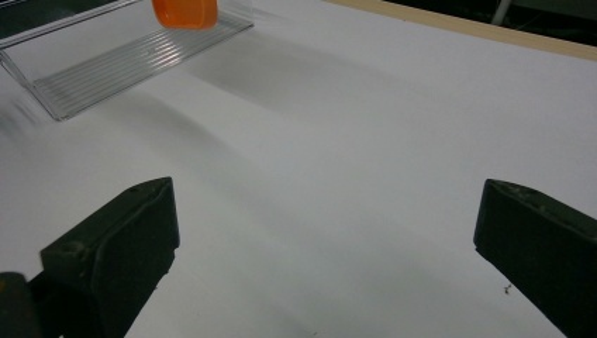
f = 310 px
- how far past the spot at pixel (217,206) is the tray at (133,58), depth-wise
a: 9.1 cm b: 14.3 cm
- b
- Identify the one closer to the camera: the spot at pixel (575,65) or the spot at pixel (237,134).
a: the spot at pixel (575,65) b: the spot at pixel (237,134)
- b
- The spot at pixel (186,282) or the spot at pixel (528,264), which one's closer?
a: the spot at pixel (186,282) b: the spot at pixel (528,264)
- b
- What's the z-distance of the spot at pixel (256,310) from the camera?
a: 7.3 cm b: 16.1 cm c: 10.8 cm d: 4.9 cm
- b
- What distance separates the spot at pixel (24,185) from the camera?
a: 22.9 cm b: 37.5 cm
- a
